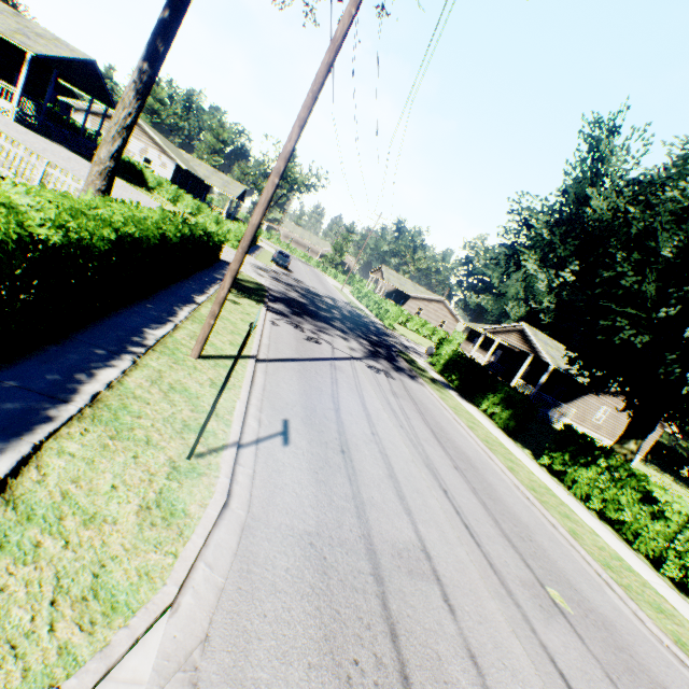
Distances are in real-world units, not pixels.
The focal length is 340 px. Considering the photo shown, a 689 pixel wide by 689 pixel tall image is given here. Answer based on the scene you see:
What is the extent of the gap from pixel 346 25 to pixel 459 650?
9660 millimetres

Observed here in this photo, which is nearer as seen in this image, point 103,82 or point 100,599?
point 100,599

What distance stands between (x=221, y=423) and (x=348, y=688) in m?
3.83

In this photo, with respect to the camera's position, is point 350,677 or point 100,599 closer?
point 100,599

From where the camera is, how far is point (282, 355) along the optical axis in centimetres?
1095

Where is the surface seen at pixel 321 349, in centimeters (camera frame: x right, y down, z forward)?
(-95, 20, 1407)

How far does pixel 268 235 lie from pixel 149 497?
81.0m

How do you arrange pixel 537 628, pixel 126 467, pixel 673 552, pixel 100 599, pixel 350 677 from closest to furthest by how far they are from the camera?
pixel 100 599 < pixel 350 677 < pixel 126 467 < pixel 537 628 < pixel 673 552

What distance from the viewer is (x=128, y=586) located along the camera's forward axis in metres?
2.97

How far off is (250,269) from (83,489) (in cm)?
2194

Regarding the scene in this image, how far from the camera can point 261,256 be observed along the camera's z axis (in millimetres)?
36469

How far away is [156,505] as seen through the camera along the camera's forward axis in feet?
12.5

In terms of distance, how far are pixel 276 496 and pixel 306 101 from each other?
22.5ft

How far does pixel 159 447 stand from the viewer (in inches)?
182

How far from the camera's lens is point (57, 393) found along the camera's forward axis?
181 inches

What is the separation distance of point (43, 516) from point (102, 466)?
0.79 m

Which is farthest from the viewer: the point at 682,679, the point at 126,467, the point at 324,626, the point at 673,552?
the point at 673,552

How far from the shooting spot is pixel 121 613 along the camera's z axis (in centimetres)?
277

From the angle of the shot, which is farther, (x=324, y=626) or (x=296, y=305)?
(x=296, y=305)

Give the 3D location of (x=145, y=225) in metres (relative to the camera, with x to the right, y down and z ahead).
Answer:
(-4.76, -2.85, 8.25)

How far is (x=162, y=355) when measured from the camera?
6.88m

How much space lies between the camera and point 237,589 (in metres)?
3.49

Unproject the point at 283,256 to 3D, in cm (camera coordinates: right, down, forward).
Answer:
(-644, -930, 3650)
